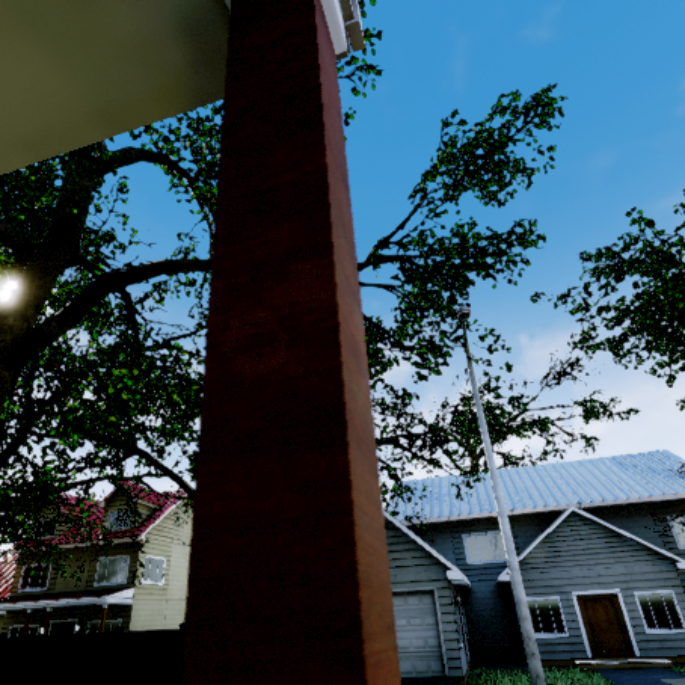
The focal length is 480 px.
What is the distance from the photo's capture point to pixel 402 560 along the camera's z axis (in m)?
16.7

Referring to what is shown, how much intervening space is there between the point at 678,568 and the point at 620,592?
7.37 feet

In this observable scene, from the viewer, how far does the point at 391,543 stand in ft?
56.0

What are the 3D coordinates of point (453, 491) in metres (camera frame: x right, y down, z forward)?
(6.20, 8.47, 27.40)

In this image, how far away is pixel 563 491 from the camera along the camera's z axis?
2460 cm

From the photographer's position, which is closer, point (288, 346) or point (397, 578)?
point (288, 346)

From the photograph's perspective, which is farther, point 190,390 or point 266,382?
point 190,390

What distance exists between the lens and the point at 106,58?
992 mm

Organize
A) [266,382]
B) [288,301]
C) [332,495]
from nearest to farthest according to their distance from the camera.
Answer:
1. [332,495]
2. [266,382]
3. [288,301]

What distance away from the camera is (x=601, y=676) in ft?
51.2

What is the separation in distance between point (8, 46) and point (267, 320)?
0.97m

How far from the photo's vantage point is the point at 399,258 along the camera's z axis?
13.0m

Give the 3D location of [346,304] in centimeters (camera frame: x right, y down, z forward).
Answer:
(0, -4, 47)

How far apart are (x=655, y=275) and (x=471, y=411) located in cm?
995

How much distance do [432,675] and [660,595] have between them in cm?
988

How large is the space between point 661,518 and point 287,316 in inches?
1075

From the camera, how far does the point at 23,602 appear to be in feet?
74.7

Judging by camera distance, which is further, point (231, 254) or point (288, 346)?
point (231, 254)

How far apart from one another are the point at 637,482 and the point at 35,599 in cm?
3040

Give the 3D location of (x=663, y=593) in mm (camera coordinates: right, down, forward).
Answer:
(12071, 9542, 18543)

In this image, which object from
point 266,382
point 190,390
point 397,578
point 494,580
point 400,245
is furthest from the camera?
point 494,580

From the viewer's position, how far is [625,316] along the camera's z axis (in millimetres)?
14999

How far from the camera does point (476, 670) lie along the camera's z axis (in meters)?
17.3
